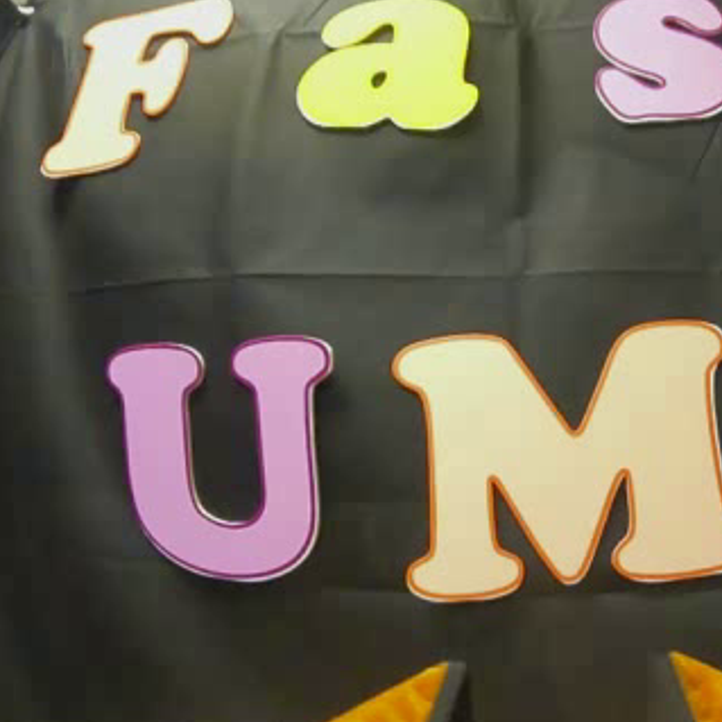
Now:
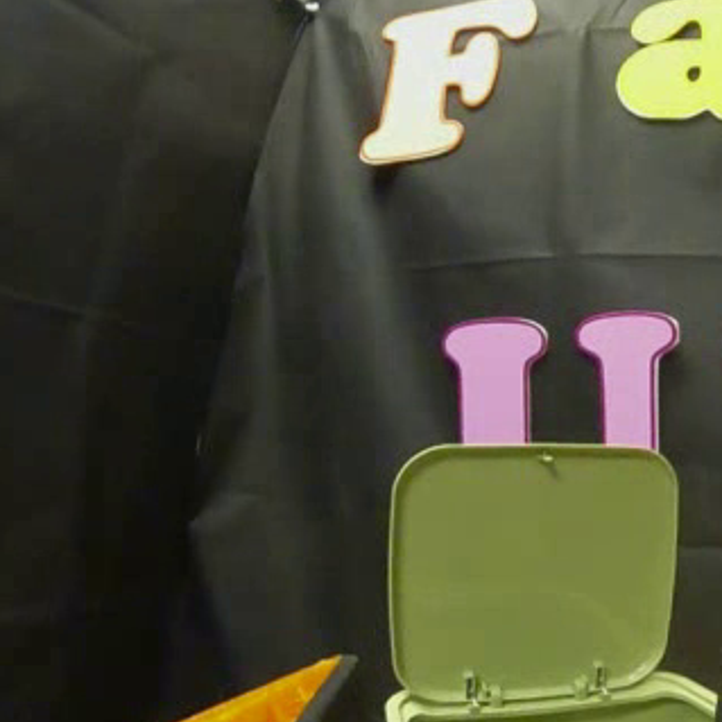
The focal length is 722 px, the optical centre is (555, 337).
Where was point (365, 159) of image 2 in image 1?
[45, 172]
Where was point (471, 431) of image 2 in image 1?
[136, 465]
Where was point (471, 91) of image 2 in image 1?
[154, 99]
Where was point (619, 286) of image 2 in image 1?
[279, 308]
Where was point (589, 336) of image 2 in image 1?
[244, 362]
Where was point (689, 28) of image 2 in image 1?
[381, 31]
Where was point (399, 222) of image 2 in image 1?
[72, 240]
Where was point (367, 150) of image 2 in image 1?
[48, 162]
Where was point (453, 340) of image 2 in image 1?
[116, 367]
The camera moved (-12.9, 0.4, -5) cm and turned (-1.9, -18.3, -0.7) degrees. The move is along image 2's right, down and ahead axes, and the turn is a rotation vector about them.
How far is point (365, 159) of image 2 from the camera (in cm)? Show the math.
Same point in image 1: (45, 172)
Lens distortion: too large to triangulate
Depth ≈ 99.9 cm
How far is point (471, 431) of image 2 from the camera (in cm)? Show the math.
Same point in image 1: (136, 465)
Lens distortion: too large to triangulate
Depth ≈ 88.0 cm
